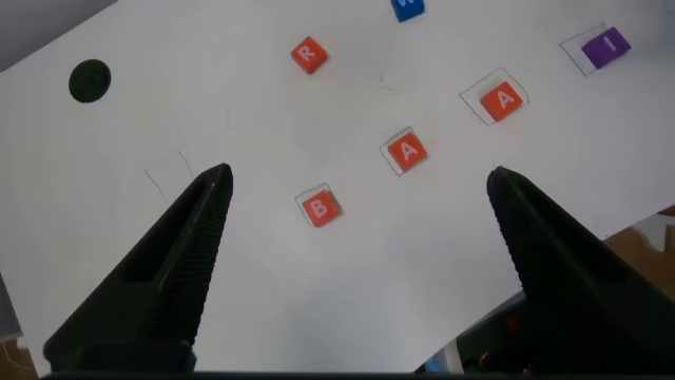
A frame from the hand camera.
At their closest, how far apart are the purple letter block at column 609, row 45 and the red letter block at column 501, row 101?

about 8.9 cm

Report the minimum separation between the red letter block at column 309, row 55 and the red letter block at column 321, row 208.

about 13.8 cm

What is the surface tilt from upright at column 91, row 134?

about 90°

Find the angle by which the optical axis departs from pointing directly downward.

about 9°

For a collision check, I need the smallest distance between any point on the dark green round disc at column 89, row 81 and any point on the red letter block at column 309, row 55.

about 24.1 cm

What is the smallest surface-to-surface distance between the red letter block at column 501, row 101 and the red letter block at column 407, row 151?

about 8.3 cm

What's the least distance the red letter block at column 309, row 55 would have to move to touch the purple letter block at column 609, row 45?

about 28.1 cm

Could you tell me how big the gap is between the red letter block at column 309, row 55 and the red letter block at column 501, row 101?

about 18.0 cm

